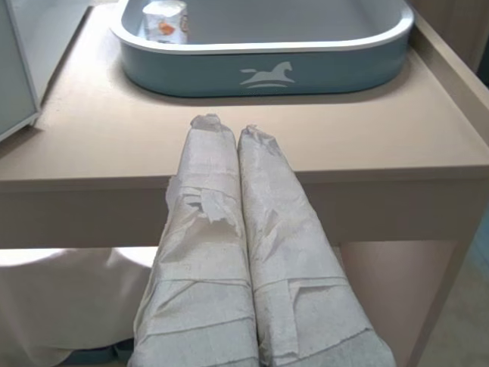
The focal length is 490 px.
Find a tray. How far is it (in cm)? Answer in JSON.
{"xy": [300, 17], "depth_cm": 70.2}
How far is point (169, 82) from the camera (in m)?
0.539
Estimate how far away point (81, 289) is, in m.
0.729
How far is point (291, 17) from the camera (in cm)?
70.5
